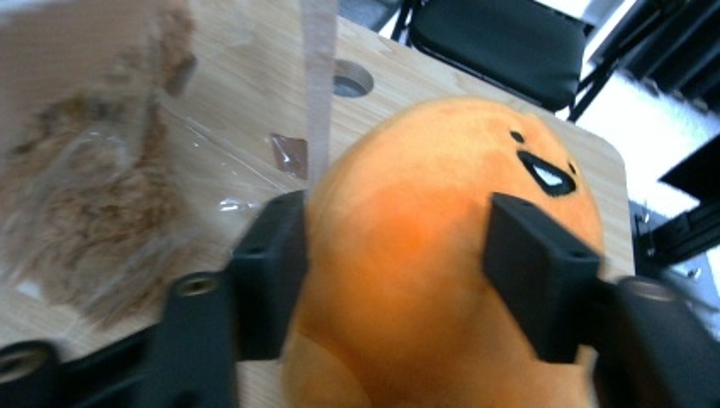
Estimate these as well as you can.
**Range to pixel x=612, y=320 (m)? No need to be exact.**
0.06 m

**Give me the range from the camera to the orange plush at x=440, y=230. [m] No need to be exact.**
0.09 m

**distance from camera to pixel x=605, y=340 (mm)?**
65 mm

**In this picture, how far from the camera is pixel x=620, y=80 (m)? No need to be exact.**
1.69 m

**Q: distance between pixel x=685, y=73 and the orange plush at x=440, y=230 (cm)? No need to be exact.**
216 cm

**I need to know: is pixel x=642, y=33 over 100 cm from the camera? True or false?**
False

